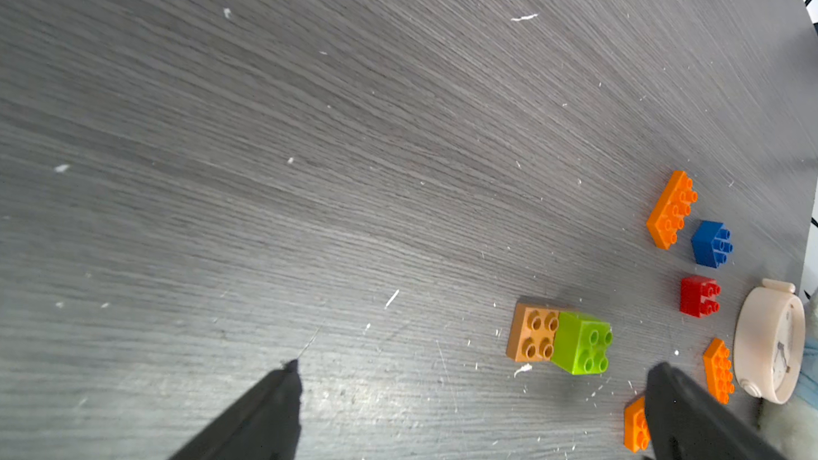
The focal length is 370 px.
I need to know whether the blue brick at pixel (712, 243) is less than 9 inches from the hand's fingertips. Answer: No
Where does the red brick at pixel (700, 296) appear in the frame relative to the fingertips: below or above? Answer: Above
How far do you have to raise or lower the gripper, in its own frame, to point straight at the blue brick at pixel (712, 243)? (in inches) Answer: Down: 5 inches
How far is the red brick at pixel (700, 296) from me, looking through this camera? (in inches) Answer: 14 inches
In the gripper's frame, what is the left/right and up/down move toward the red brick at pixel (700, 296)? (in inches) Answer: Right: 9 inches, down: 6 inches
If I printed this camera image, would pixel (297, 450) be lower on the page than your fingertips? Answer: Yes
